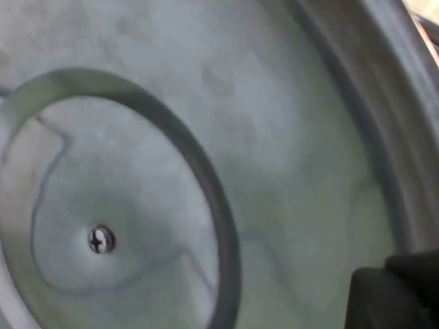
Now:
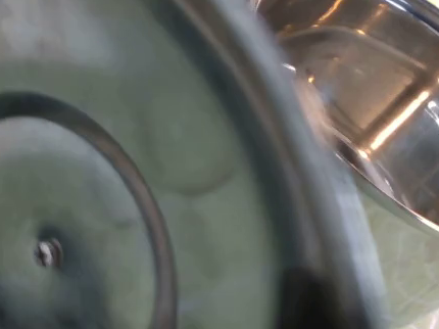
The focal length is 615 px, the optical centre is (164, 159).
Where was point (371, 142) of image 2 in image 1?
hidden
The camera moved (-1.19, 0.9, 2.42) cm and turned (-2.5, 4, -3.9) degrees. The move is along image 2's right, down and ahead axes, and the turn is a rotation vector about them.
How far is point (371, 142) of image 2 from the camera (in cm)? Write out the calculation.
Same point in image 1: hidden, so can't triangulate
Depth ≈ 51.1 cm
